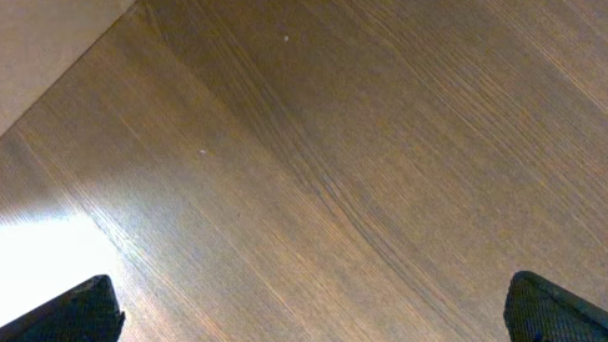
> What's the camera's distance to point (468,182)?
The camera is 0.417 m from point (468,182).
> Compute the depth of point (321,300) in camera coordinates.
I'd say 0.431 m.
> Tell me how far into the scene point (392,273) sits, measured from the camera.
Somewhere near 0.422 m.
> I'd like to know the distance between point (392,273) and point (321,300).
Estimated: 0.079 m.
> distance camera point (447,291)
The camera is 0.414 m from point (447,291).
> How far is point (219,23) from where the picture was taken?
I'd say 0.465 m.
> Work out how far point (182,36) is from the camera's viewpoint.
It's about 0.469 m away.
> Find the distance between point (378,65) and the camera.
Point (378,65) sits about 0.437 m away.
